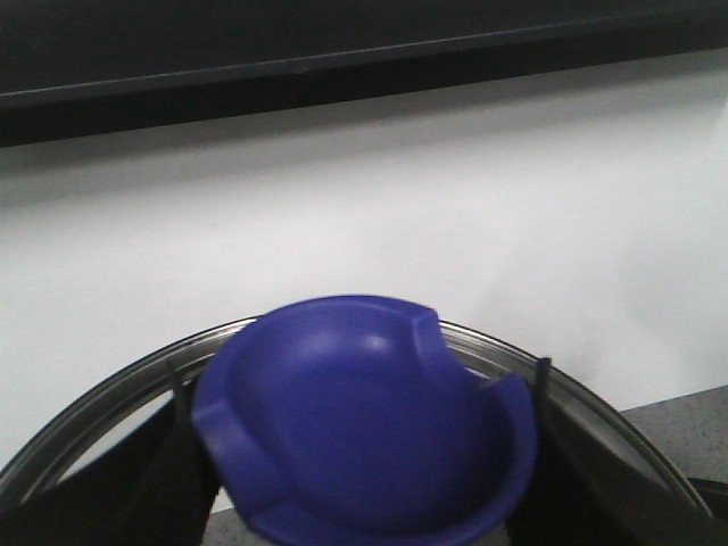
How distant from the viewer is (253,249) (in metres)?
0.36

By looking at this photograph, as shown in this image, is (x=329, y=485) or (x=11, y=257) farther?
(x=11, y=257)

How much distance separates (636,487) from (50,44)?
272 millimetres

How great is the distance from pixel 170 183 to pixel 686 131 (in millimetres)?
357

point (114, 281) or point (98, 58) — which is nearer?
point (98, 58)

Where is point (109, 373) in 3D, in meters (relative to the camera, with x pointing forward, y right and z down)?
(0.372, -0.169, 0.083)

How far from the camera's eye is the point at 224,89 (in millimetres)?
248

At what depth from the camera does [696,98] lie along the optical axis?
395mm

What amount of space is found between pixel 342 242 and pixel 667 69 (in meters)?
0.25

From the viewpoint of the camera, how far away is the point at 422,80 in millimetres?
273

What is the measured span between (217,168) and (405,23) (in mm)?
142

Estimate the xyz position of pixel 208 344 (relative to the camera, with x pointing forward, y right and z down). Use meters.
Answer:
(0.208, -0.058, 0.036)

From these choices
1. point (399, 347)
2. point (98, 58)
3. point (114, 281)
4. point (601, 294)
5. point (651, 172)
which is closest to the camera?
point (399, 347)

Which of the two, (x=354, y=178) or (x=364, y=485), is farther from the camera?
(x=354, y=178)

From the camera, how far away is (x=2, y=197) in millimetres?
319

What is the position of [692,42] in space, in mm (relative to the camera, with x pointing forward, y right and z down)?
(308, 179, -112)

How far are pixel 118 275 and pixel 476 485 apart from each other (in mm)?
315

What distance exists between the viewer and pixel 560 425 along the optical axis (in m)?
0.08

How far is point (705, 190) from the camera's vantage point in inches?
16.82

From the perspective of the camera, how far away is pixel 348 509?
8.5 cm

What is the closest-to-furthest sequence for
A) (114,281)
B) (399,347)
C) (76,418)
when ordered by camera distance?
1. (399,347)
2. (76,418)
3. (114,281)

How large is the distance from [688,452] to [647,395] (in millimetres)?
84

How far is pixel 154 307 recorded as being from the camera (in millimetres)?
364
